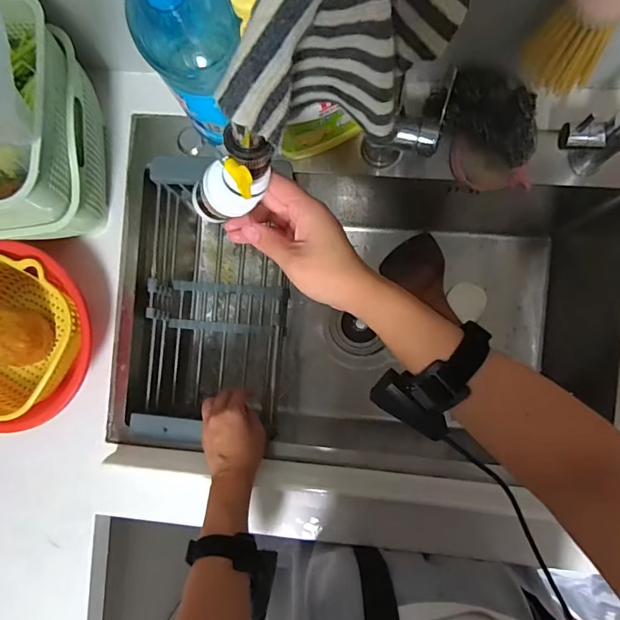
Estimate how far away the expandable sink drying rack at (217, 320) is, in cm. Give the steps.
Edge pixels: (203, 157), (179, 444)
True size ≈ 41.5 cm
Size in the image = √((203 − 179)² + (444 − 157)²) = 288 px
Focal length ≈ 440 px
Depth = focal length × true size ÷ size in the image = 440 × 41.5 ÷ 288 = 63.4 cm
